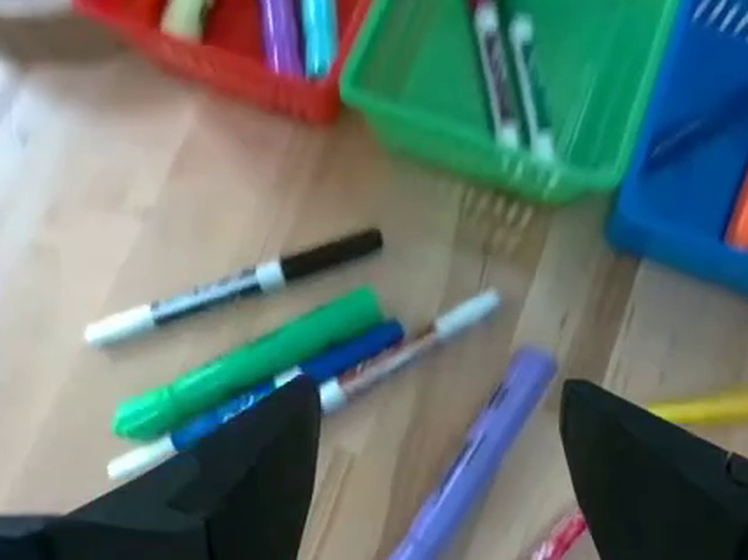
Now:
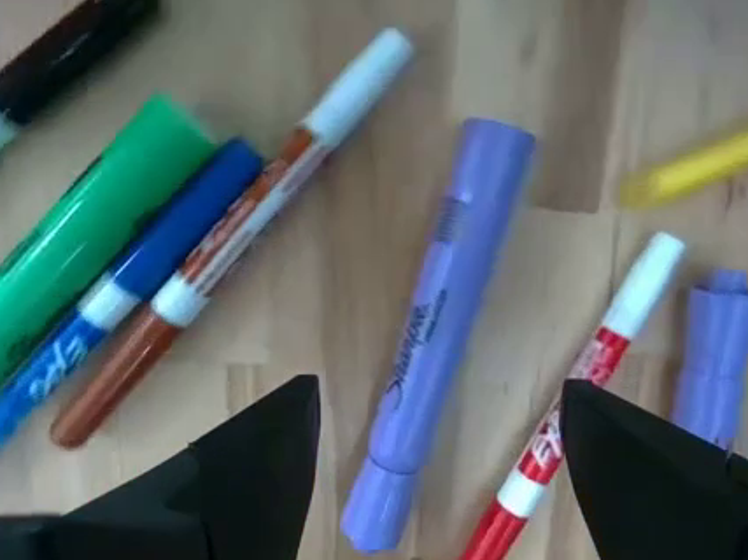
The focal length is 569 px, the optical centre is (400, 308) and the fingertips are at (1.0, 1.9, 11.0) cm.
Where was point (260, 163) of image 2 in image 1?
[402, 334]
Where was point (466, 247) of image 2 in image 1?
[504, 415]
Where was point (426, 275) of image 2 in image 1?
[477, 424]
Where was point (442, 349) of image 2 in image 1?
[475, 473]
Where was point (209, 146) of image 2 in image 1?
[381, 317]
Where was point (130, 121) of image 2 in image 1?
[347, 294]
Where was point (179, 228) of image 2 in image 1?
[348, 354]
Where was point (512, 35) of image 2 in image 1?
[557, 312]
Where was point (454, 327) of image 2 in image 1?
[487, 460]
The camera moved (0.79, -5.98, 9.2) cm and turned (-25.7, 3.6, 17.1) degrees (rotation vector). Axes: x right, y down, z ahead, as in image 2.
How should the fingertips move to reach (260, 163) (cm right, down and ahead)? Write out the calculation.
In image 1: (402, 334)
Lens distortion: small
With the camera's turn undone = (402, 334) rotated by (25.7, -3.6, -17.1) degrees = (332, 73)
Shift in y = 73 - 163 = -90 px
Pixels from centre = 73 - 308 = -235 px
Depth = (focal length * move down - pixels from centre * move ahead) / shift = (569 * (-5.98) - (-235) * 9.2) / (-90) = (-3402.62 - (-2162)) / (-90) = -1240.62 / (-90) = 13.8 cm
Right of the camera = (x - centre x) * depth / focal length = (260 - 400) * 13.8 / 569 = -3.4 cm
Down from the camera = (y - centre y) * depth / focal length = (163 - 308) * 13.8 / 569 = -3.5 cm
From the fingertips = (right, down, depth) - fingertips = (-3.4, -3.5, 13.8) - (1.0, 1.9, 11.0) = (-4.4, -5.4, 2.8) cm
Would the fingertips close on that exact spot? no
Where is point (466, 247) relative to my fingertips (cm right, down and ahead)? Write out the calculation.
In image 1: (504, 415)
Lens distortion: small
With the camera's turn undone = (504, 415) rotated by (25.7, -3.6, -17.1) degrees = (458, 128)
Shift in y = 128 - 247 = -119 px
Pixels from centre = 128 - 308 = -180 px
Depth = (focal length * move down - pixels from centre * move ahead) / shift = (569 * (-5.98) - (-180) * 9.2) / (-119) = (-3402.62 - (-1656)) / (-119) = -1746.62 / (-119) = 14.7 cm
Right of the camera = (x - centre x) * depth / focal length = (466 - 400) * 14.7 / 569 = 1.7 cm
Down from the camera = (y - centre y) * depth / focal length = (247 - 308) * 14.7 / 569 = -1.6 cm
From the fingertips = (right, down, depth) - fingertips = (1.7, -1.6, 14.7) - (1.0, 1.9, 11.0) = (0.7, -3.5, 3.7) cm
Would the fingertips close on that exact spot? no
